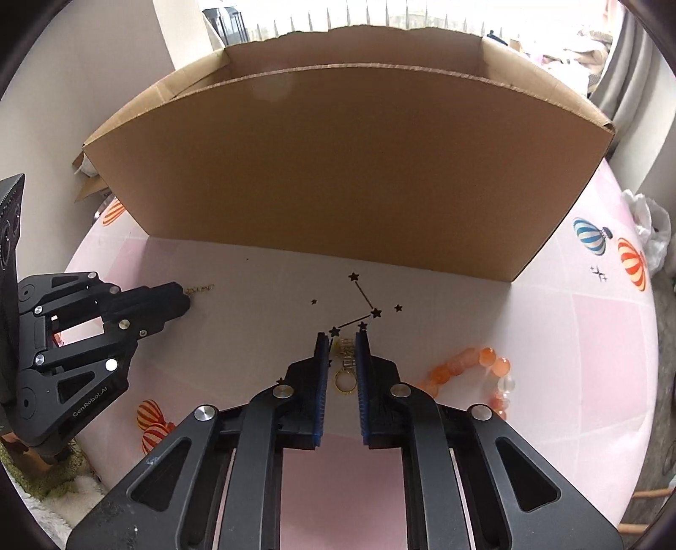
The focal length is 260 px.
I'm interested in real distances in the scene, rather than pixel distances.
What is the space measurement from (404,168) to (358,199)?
1.07 inches

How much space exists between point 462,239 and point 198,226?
6.40 inches

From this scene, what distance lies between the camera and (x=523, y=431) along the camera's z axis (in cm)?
9.4

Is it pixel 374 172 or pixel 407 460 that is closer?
pixel 407 460

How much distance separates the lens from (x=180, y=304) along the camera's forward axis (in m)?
0.139

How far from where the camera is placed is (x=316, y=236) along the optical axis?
0.459 feet

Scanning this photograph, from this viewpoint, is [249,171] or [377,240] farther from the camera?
[377,240]

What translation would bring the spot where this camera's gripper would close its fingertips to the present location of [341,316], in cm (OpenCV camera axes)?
(-0.4, -1.6, 0.8)

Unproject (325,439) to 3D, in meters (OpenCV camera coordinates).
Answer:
(-0.010, 0.076, 0.106)

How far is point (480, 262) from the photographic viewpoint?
12.6 cm

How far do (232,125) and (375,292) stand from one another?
0.109 m

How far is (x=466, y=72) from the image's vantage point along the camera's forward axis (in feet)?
0.594

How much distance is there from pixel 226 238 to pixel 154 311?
0.228 ft

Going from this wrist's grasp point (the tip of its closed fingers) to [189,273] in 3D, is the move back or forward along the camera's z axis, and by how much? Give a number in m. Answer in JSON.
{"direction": "forward", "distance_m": 0.032}

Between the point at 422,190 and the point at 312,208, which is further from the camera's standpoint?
the point at 312,208

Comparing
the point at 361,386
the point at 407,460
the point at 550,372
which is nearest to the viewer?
the point at 407,460

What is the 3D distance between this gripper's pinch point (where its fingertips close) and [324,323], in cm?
1.9

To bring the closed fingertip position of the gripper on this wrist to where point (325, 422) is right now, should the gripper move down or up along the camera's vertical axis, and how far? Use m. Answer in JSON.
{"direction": "down", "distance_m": 0.033}

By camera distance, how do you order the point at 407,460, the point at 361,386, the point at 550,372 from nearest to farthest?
the point at 407,460, the point at 361,386, the point at 550,372

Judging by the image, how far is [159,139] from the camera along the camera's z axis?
0.086m

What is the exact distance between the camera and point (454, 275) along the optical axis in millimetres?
143

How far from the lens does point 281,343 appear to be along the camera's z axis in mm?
132

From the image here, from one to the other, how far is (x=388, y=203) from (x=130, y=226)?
0.268 m

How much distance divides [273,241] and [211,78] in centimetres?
23.1

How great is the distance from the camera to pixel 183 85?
16.5 cm

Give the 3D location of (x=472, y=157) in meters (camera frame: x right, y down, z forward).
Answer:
(0.043, -0.041, 0.074)

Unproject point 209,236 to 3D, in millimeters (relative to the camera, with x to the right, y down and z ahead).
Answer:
(-96, -29, 164)
